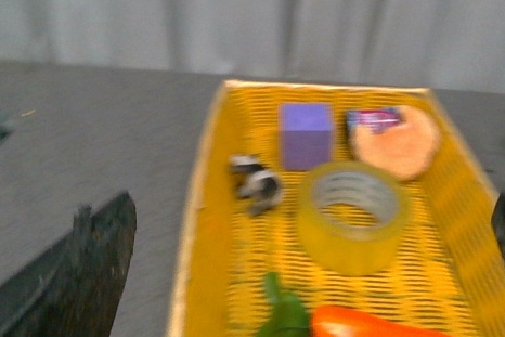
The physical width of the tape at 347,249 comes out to 10.0 centimeters.
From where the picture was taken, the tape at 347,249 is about 38.5 centimeters away.
